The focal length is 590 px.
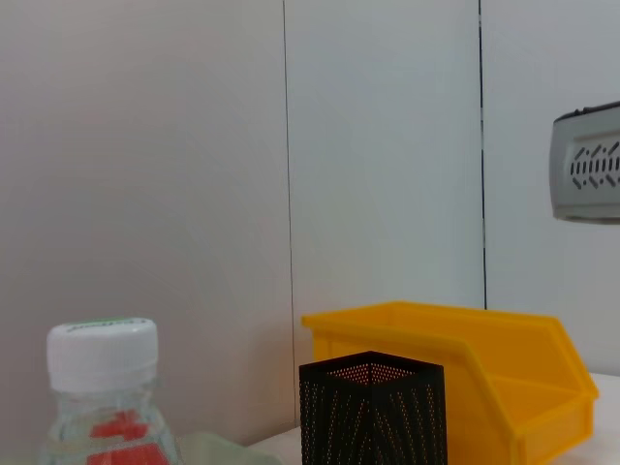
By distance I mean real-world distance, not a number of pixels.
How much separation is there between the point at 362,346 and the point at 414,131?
0.367 meters

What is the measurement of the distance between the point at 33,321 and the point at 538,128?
698 millimetres

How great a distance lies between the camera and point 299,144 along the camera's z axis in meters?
0.629

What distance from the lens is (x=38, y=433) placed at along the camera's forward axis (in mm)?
440

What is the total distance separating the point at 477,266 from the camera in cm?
88.6

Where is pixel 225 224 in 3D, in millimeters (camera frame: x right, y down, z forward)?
(-74, -10, 558)

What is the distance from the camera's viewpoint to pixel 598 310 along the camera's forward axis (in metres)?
0.795

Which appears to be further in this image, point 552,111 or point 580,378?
point 552,111

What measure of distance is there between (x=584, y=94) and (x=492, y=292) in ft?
0.997

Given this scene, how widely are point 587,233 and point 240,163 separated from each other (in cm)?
50.6

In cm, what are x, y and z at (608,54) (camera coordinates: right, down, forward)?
(39.9, -23.6, 77.9)

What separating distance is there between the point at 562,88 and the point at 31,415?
750mm

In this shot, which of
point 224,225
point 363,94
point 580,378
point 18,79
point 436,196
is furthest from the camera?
point 436,196

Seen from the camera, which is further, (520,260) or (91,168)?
(520,260)

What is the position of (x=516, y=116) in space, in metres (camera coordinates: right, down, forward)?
(0.308, -0.170, 0.858)

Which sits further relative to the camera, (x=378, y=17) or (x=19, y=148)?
(x=378, y=17)

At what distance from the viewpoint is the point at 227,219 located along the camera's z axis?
1.838ft

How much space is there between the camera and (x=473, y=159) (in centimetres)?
87.9

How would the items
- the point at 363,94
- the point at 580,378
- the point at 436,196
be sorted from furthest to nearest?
the point at 436,196 → the point at 363,94 → the point at 580,378

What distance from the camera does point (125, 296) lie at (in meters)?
0.487

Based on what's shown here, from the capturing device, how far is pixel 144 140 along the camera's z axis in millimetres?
499

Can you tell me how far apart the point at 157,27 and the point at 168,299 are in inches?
9.23

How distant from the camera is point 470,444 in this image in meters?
0.434
